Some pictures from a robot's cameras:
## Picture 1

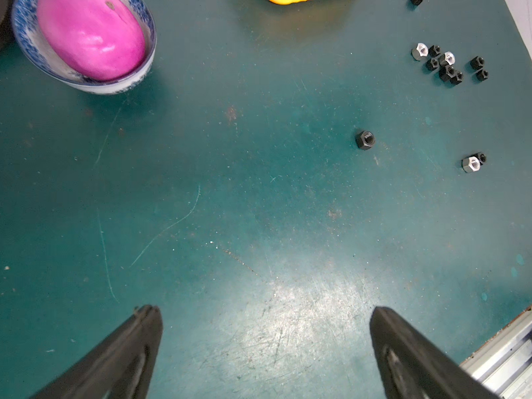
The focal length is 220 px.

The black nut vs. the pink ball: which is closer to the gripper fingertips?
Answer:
the pink ball
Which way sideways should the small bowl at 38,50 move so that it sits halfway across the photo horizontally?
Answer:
right
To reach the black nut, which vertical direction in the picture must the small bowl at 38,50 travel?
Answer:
down
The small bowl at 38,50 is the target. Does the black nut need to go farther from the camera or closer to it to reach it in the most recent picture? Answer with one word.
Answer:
closer
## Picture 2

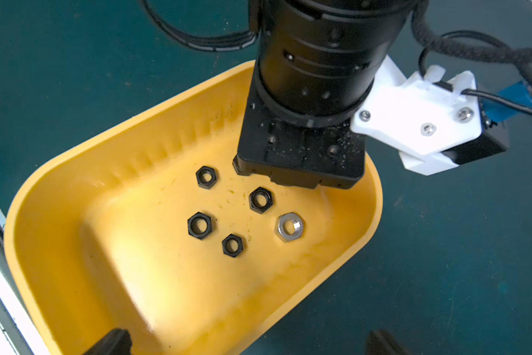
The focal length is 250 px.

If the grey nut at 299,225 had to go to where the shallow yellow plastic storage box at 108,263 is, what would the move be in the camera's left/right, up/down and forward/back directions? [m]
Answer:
left by 0.172 m, down by 0.029 m and back by 0.025 m
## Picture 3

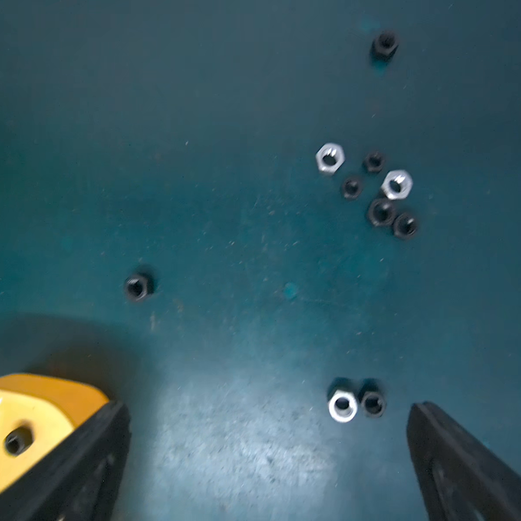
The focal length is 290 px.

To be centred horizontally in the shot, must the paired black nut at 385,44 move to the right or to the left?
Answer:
left
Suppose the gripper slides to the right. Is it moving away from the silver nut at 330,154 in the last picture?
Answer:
no
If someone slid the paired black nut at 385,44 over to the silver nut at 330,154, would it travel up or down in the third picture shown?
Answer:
down
